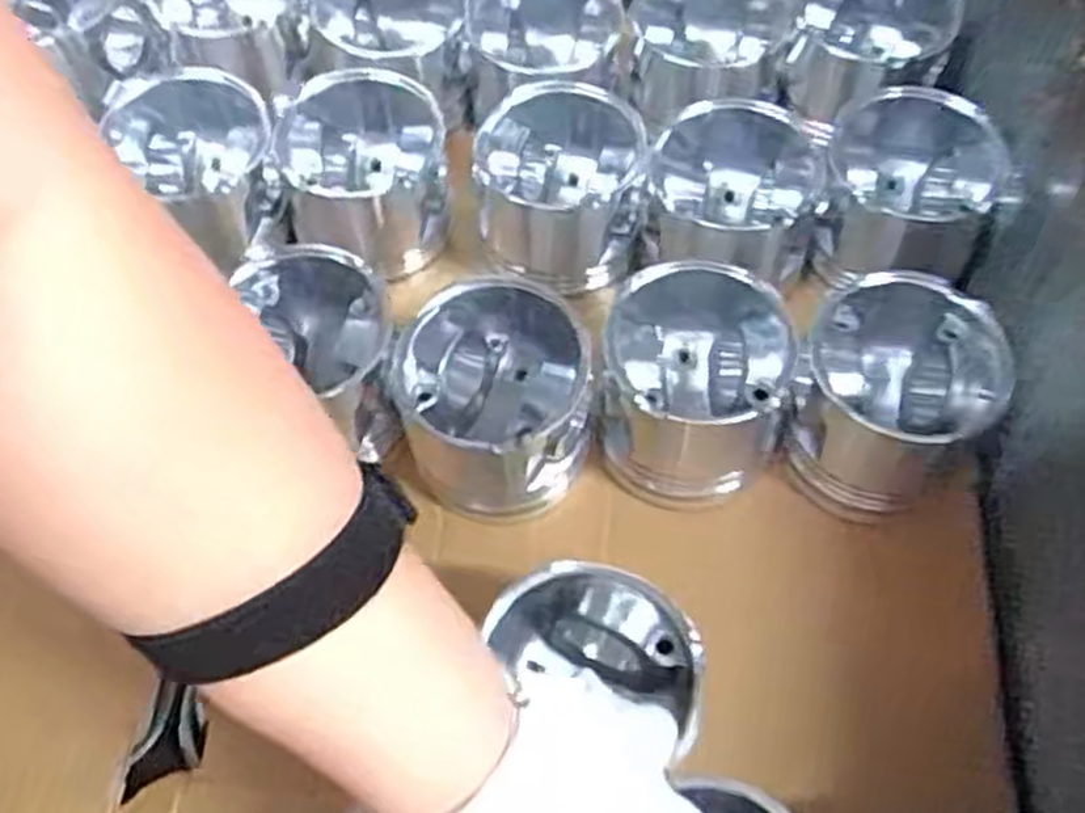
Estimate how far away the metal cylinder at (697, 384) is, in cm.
51.1
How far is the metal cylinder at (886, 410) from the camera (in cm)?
50.7
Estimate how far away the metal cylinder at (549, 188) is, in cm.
57.7
